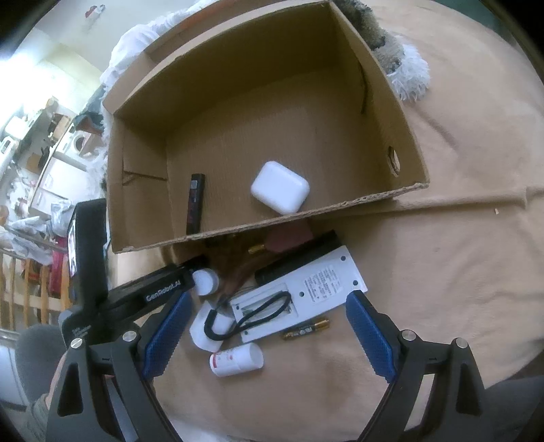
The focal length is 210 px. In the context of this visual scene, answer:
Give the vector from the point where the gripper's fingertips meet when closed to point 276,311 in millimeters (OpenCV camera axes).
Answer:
(4, 29, 43)

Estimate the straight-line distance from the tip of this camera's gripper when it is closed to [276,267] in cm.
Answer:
6.3

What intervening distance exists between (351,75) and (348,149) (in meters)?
0.084

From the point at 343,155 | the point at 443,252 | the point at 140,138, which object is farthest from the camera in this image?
the point at 140,138

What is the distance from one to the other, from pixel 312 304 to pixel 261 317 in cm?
4.7

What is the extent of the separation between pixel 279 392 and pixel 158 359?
0.498 feet

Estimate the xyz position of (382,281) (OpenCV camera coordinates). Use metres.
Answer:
(0.095, 0.040, 0.157)

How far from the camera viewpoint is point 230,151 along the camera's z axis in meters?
0.239

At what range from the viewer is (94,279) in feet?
0.349

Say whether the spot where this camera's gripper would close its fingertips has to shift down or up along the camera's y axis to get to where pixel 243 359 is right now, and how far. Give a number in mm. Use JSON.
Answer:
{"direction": "down", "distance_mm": 76}

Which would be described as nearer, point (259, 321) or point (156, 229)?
point (259, 321)

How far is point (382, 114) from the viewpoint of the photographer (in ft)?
0.400

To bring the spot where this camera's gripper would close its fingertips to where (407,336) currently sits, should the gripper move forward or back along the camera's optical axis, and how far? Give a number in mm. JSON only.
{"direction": "back", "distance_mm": 66}

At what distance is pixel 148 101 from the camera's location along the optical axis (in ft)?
0.605

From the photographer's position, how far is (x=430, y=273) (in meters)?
0.140

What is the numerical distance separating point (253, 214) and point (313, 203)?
67 millimetres

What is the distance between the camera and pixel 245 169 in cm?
23.2

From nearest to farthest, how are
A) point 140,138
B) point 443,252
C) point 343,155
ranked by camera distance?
point 443,252 → point 343,155 → point 140,138

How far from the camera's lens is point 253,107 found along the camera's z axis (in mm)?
225

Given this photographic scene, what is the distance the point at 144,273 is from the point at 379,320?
0.322 meters

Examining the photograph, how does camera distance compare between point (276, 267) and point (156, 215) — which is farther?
point (156, 215)

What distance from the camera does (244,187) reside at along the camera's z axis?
0.232 meters

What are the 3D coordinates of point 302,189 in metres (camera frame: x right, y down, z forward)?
(0.030, -0.043, 0.194)

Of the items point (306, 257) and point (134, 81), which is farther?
point (134, 81)

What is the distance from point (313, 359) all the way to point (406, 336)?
0.121 m

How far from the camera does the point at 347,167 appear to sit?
0.190 meters

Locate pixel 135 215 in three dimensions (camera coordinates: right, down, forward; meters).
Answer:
(-0.166, -0.025, 0.218)
